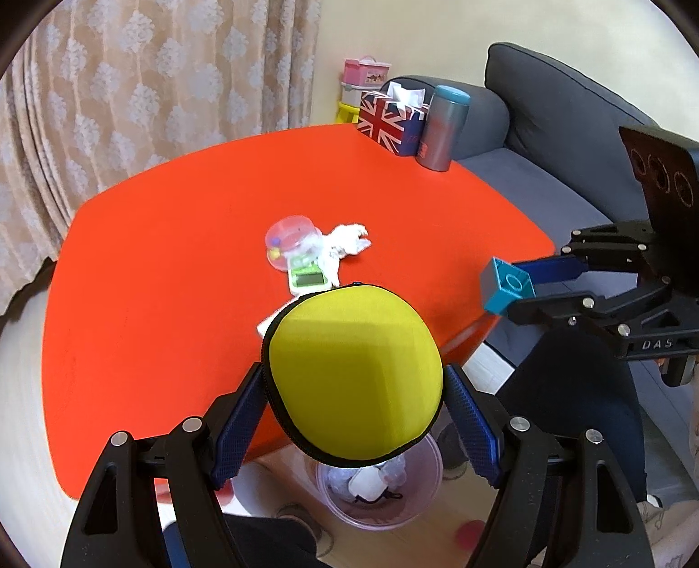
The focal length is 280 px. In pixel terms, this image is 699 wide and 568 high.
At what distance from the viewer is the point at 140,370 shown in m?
0.185

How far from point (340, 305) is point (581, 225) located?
776 mm

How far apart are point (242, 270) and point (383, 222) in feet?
0.587

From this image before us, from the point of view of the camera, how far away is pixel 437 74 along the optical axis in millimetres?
1176

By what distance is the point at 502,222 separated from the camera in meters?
0.390

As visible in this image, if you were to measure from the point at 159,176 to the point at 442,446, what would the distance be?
0.794 meters

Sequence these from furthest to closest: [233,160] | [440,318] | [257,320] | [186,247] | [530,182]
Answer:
[530,182] > [233,160] > [186,247] > [440,318] > [257,320]

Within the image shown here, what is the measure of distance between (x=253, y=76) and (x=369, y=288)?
128.1 cm

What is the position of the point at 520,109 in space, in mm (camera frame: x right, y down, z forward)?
(594, -627, 702)

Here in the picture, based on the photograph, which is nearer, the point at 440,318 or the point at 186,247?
the point at 440,318

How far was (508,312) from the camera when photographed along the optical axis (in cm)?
14.3

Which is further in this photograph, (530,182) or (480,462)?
(530,182)

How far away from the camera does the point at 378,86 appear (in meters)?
1.284

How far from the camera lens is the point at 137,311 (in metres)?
0.221

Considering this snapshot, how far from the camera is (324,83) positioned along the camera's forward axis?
49.52 inches

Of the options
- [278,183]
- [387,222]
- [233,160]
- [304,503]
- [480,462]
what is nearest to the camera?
[480,462]

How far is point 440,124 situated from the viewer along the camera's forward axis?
0.405 meters

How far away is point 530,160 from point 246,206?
0.985 meters

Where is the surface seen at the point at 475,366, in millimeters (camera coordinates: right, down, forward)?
(367, 238, 729)

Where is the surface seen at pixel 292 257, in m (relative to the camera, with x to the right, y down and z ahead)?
(-0.056, -0.026, 0.271)

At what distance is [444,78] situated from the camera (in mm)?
1173

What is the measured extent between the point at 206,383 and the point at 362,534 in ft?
1.786
